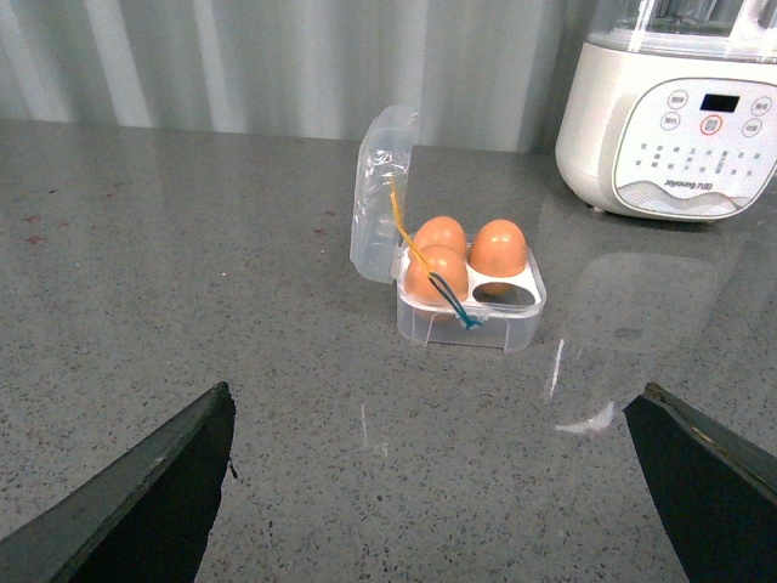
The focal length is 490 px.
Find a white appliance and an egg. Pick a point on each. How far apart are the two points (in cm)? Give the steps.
White appliance: at (668, 136), depth ~ 46.2 cm
Egg: at (441, 230), depth ~ 35.2 cm
Offset across the image ~ 25.4 cm
Depth offset = 46.2 - 35.2 = 11.0 cm
Distance = sqrt(offset across the image**2 + depth offset**2) = sqrt(25.4**2 + 11.0**2) = 27.7 cm
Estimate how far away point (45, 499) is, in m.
0.226
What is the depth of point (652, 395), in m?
0.095
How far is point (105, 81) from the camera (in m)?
0.749
